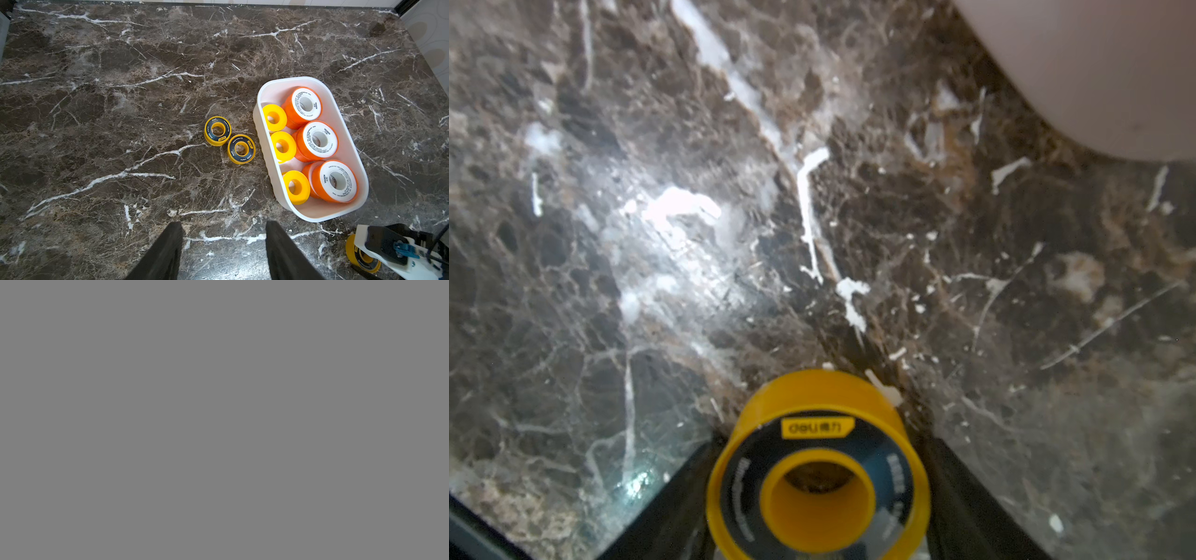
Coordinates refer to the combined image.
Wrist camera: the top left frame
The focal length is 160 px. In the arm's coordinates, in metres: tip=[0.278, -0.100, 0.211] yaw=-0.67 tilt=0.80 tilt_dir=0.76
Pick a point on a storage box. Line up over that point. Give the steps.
Storage box: pixel (263, 150)
Where the gripper would land: (206, 206)
Error right in the image ≈ 0.107 m
Error up in the image ≈ 0.099 m
Image right, in the arm's axes = (cos(yaw), sin(yaw)) = (cos(-0.67), sin(-0.67)) = (0.784, -0.621)
Image up, in the arm's axes = (-sin(yaw), cos(yaw)) = (0.621, 0.784)
Move = error right × image right + error up × image up = 0.107 × (0.784, -0.621) + 0.099 × (0.621, 0.784) = (0.145, 0.011) m
New position = tip + move = (0.278, -0.100) + (0.145, 0.011) = (0.423, -0.089) m
Distance to move = √(0.145² + 0.011²) = 0.145 m
Already lined up (within 0.02 m)? 0.145 ≥ 0.02, so no
